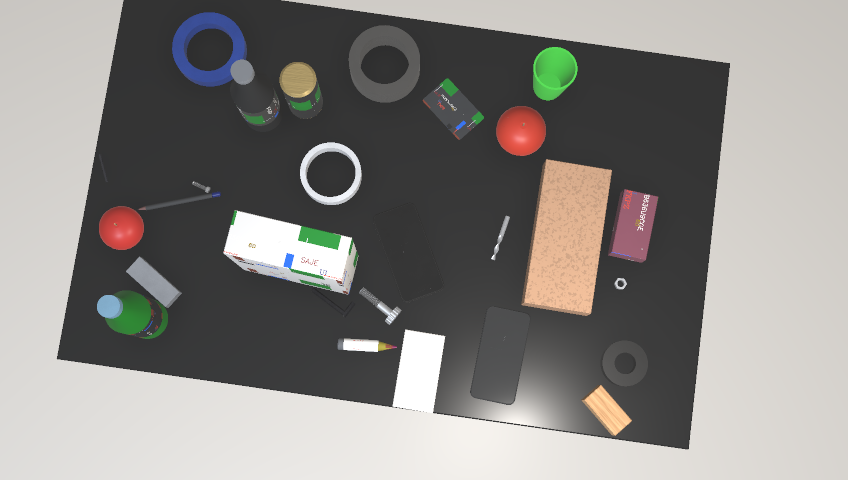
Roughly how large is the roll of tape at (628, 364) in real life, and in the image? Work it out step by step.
Physical span ≈ 6.9 cm
Opposite edges: (601, 364), (647, 364)
Apparent span = 647 - 601 = 46 px
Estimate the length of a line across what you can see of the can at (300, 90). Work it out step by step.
Physical span ≈ 5.0 cm
Opposite edges: (285, 97), (317, 84)
Apparent span = √((317 - 285)² + (97 - 84)²) = 35 px
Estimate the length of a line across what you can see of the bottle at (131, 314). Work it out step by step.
Physical span ≈ 5.8 cm
Opposite edges: (127, 334), (137, 293)
Apparent span = √((137 - 127)² + (334 - 293)²) = 42 px
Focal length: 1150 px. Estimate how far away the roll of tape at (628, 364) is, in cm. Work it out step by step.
Distance = focal length · physical span / apparent span = 1150 · 6.9 / 46 = 172.5 cm
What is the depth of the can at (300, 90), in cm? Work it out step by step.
Distance = focal length · physical span / apparent span = 1150 · 5.0 / 35 = 164.3 cm
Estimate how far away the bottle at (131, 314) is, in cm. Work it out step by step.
Distance = focal length · physical span / apparent span = 1150 · 5.8 / 42 = 158.8 cm
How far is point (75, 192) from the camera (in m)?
2.418
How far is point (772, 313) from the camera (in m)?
2.400
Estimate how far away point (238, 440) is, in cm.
235.0
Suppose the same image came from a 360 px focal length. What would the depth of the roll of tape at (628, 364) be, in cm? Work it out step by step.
Distance = focal length · physical span / apparent span = 360 · 6.9 / 46 = 54.0 cm
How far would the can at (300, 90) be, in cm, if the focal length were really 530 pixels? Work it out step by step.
Distance = focal length · physical span / apparent span = 530 · 5.0 / 35 = 75.7 cm
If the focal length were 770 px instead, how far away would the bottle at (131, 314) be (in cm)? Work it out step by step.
Distance = focal length · physical span / apparent span = 770 · 5.8 / 42 = 106.3 cm
